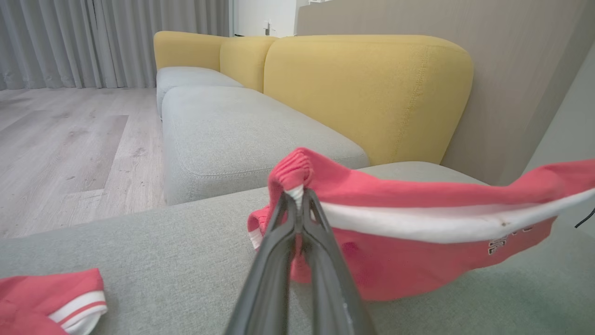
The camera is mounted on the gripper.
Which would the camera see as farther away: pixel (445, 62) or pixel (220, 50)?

pixel (220, 50)

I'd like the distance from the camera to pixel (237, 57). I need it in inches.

71.7

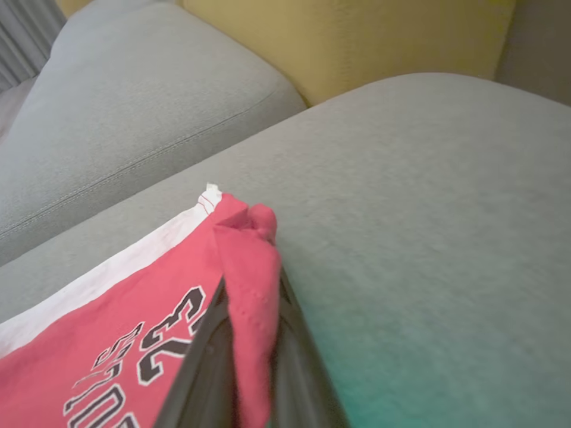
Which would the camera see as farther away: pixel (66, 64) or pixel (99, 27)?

pixel (99, 27)

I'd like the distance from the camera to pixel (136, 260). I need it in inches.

7.4

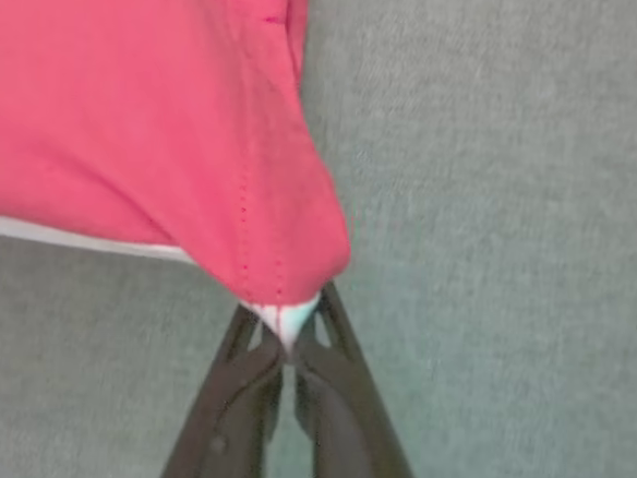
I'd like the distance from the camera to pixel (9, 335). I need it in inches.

7.4

